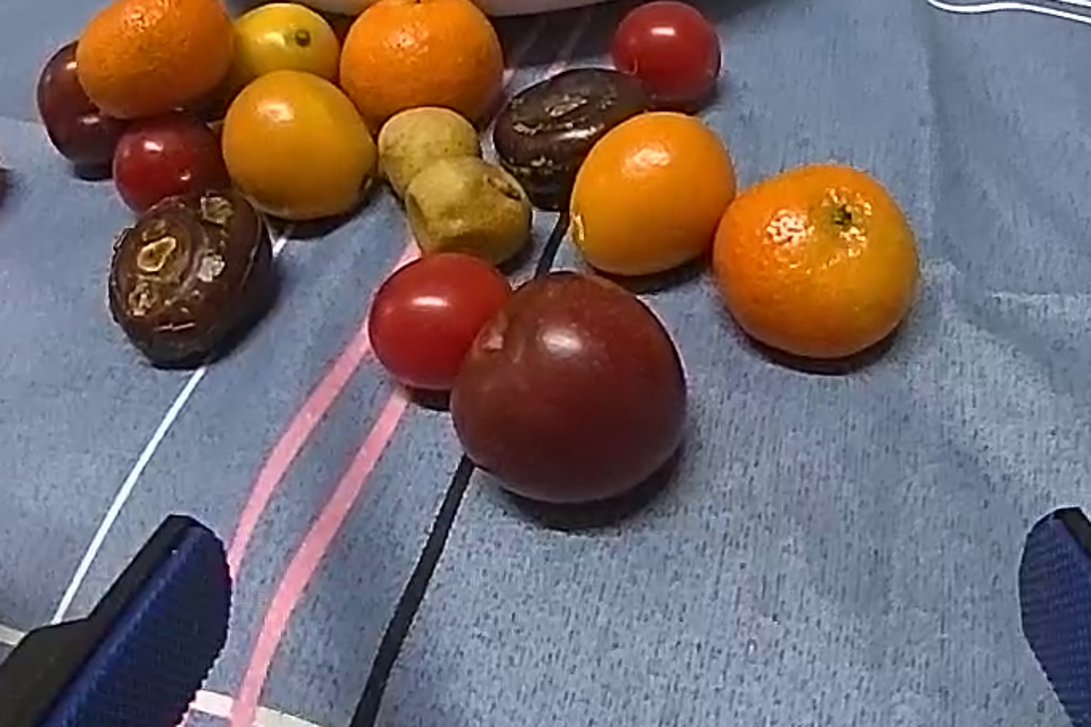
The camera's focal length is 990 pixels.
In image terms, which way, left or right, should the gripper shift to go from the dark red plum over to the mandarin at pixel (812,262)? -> right
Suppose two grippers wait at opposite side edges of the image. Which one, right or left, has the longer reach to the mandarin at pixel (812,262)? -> left
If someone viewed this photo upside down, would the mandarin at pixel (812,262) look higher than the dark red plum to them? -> no
